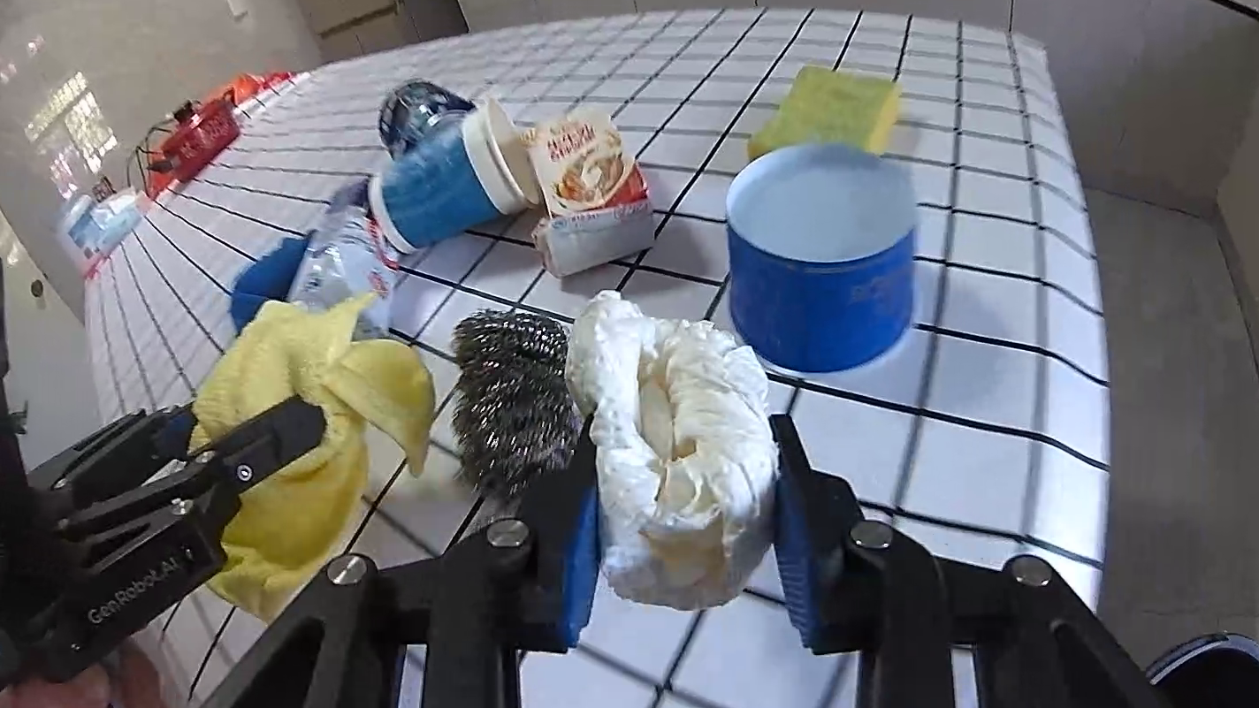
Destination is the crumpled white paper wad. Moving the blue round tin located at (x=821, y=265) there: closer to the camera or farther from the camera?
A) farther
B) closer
B)
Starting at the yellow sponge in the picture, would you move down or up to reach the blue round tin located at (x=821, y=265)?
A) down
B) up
A)
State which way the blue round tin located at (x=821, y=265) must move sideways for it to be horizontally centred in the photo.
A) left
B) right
A)
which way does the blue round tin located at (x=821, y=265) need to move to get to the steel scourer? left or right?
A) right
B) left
B)
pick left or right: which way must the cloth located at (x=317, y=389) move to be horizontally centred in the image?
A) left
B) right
B)
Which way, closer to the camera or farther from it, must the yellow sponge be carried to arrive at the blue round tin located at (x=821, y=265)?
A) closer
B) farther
A)
